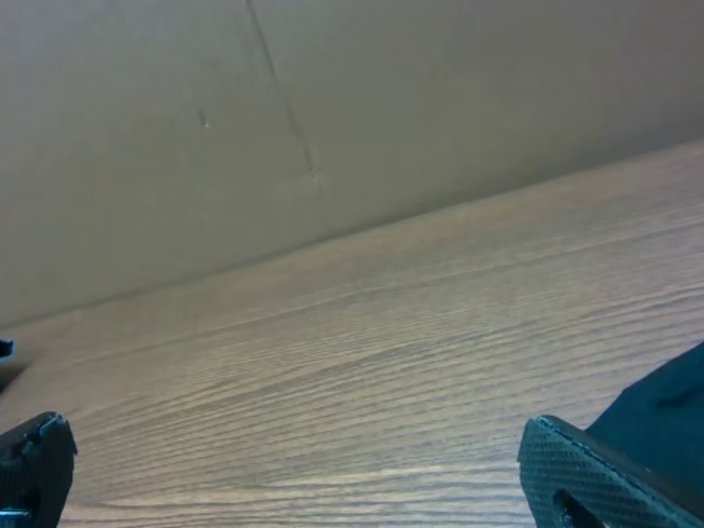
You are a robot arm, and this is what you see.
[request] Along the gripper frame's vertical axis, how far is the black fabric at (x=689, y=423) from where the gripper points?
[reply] down by 4.3 in
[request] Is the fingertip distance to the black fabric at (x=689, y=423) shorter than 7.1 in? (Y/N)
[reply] N
